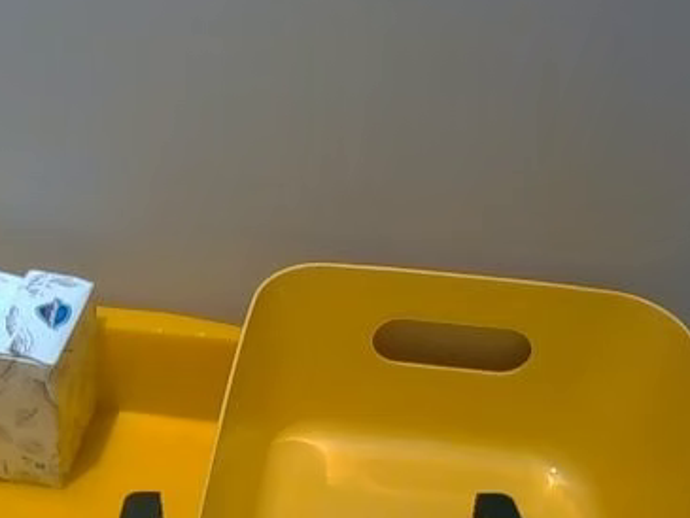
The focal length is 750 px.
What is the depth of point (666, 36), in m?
0.277
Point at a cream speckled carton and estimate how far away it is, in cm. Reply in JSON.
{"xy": [40, 377], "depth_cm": 33.6}
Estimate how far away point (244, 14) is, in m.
0.294
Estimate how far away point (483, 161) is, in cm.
32.3
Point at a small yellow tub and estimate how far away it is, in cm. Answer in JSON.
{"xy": [394, 396], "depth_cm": 41.0}
